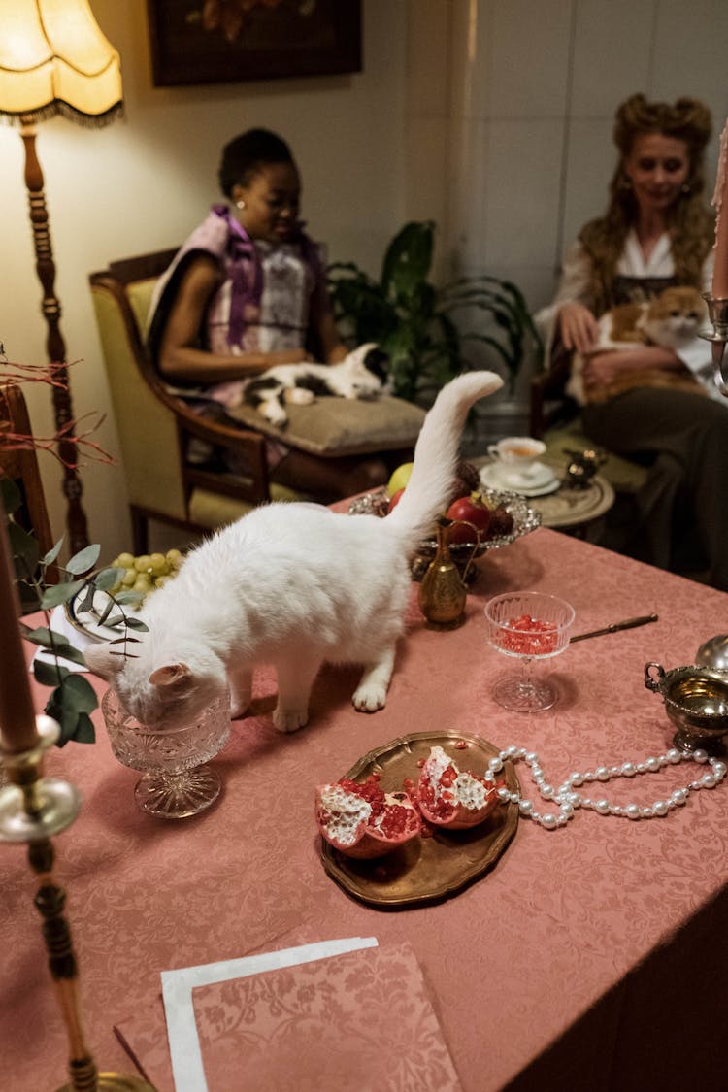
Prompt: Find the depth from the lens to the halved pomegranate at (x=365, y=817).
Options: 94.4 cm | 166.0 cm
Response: 166.0 cm

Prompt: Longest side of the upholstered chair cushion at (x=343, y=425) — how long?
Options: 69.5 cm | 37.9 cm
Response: 37.9 cm

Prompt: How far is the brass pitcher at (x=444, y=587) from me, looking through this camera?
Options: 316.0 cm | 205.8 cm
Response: 205.8 cm

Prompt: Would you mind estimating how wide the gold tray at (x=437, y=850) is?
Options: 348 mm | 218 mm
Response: 218 mm

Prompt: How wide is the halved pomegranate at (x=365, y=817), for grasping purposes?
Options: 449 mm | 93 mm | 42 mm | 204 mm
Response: 93 mm

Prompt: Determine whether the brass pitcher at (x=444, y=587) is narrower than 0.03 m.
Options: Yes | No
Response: No

